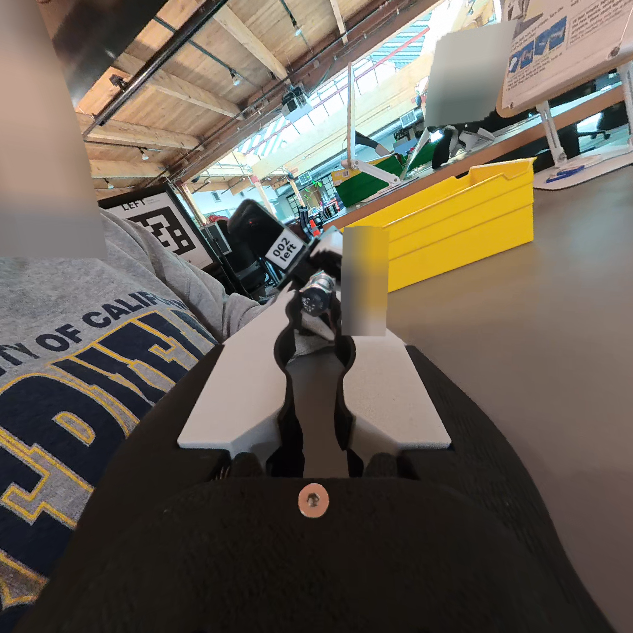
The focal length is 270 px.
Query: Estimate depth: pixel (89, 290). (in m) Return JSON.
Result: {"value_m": 0.251}
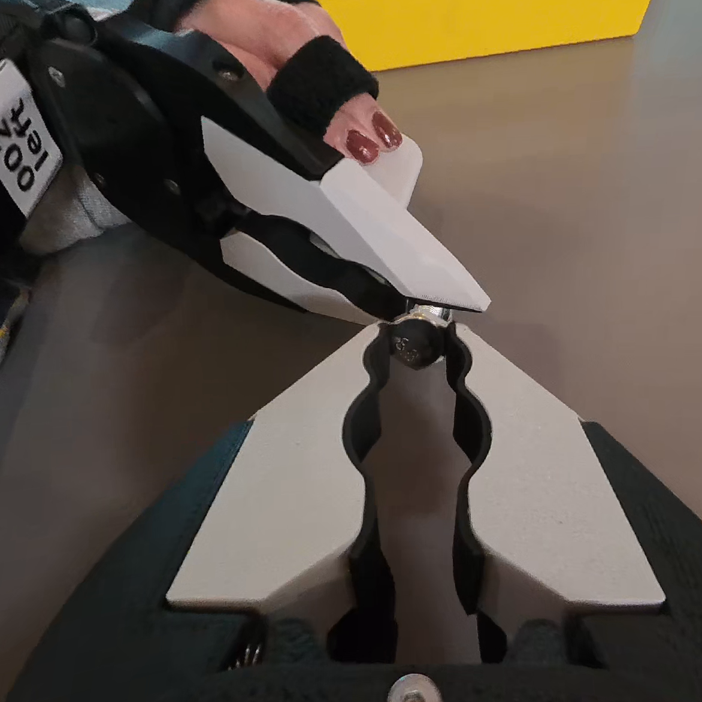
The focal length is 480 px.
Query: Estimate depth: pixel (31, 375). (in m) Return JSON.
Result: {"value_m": 0.239}
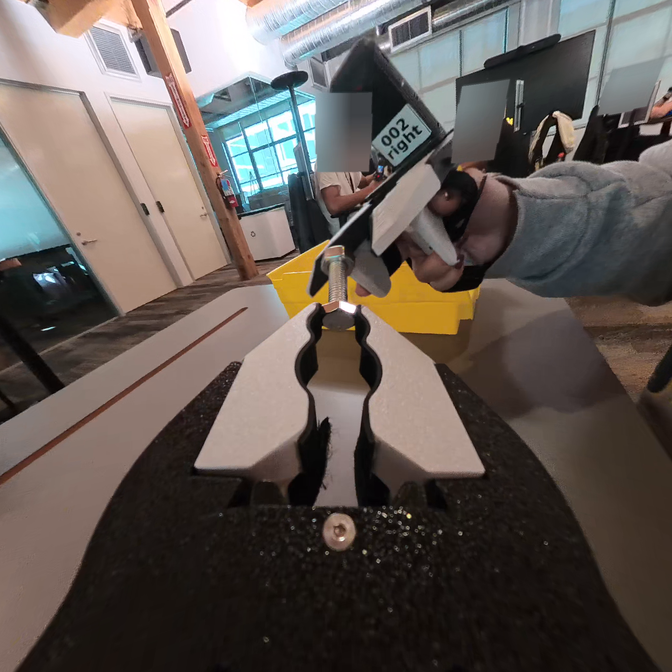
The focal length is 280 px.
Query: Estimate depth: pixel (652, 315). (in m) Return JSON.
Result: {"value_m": 1.347}
